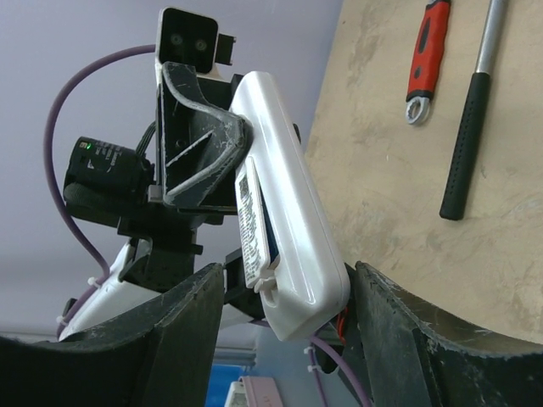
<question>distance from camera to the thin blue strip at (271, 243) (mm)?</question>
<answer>Looks like 152 millimeters.</answer>
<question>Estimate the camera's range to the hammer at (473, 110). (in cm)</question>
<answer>Approximately 30.1 centimeters.</answer>
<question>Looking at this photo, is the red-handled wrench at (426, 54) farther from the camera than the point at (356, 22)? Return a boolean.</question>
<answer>False</answer>
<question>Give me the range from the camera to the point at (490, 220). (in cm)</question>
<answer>It's about 27.9 centimeters away.</answer>
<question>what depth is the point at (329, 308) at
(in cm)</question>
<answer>12.8 centimeters, roughly.</answer>
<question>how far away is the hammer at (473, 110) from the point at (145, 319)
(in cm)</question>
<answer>Around 31.1 centimeters, point to point.</answer>
